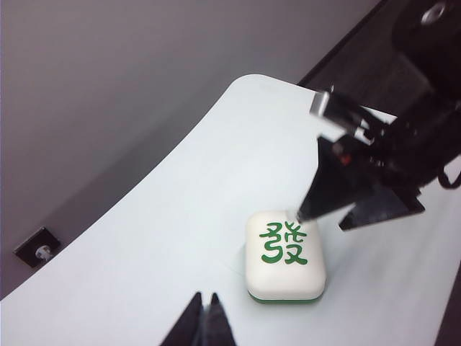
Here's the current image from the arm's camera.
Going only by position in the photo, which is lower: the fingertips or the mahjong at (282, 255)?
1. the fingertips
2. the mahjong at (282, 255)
1. the fingertips
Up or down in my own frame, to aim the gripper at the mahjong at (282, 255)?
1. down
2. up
1. down
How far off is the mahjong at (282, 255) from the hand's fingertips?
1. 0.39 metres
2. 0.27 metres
2. 0.27 metres
